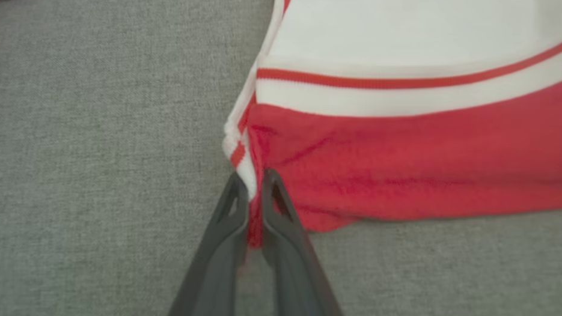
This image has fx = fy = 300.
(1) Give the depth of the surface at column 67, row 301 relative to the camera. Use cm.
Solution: approximately 9.3 cm
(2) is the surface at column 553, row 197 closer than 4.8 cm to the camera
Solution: no
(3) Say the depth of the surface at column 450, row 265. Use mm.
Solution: approximately 107 mm
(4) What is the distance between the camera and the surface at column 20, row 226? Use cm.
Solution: approximately 9.9 cm
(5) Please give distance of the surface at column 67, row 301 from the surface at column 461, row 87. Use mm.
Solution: approximately 174 mm
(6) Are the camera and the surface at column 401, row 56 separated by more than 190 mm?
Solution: no
